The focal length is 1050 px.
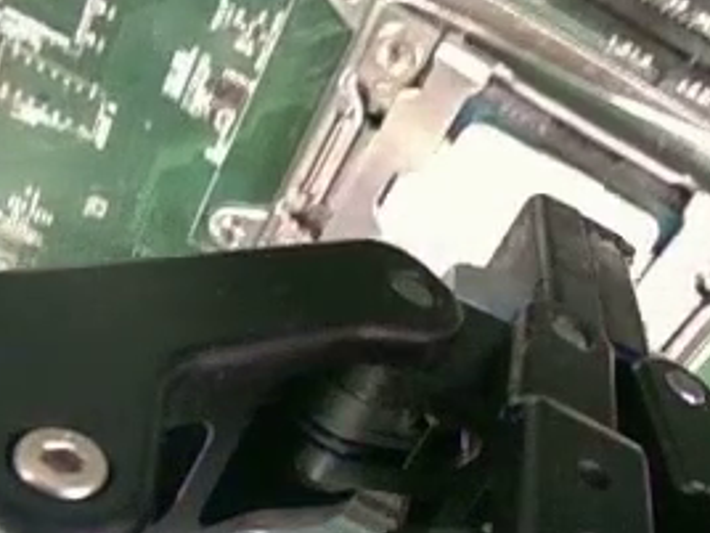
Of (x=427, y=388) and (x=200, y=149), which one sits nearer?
(x=427, y=388)

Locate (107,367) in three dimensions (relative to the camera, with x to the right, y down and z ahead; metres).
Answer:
(-0.019, 0.008, 0.086)

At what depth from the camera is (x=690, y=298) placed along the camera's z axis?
0.185 m

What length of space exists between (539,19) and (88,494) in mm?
121

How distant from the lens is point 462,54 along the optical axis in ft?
0.563

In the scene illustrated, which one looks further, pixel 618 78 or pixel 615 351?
pixel 618 78

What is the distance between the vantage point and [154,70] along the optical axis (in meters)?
0.196

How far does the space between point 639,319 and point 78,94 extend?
115 millimetres

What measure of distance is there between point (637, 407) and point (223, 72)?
0.104 metres

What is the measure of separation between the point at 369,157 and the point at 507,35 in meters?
0.032

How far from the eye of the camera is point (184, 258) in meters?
0.103

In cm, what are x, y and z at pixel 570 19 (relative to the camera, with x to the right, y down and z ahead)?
(3.5, -4.0, 16.8)

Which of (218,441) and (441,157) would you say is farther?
(441,157)

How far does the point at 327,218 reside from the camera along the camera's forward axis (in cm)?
19.8

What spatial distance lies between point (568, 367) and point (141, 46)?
11.1cm

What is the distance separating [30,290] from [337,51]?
10.5cm

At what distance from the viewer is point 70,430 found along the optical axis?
0.078 meters

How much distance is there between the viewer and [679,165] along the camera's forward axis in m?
0.175

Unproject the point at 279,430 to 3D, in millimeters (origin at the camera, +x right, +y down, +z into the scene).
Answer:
(-8, 17, 113)

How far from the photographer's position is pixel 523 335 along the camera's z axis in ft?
0.397

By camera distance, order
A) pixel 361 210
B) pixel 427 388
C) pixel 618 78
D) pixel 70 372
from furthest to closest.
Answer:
pixel 361 210 > pixel 618 78 > pixel 427 388 > pixel 70 372

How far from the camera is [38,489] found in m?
0.073

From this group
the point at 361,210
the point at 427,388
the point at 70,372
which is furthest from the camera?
the point at 361,210
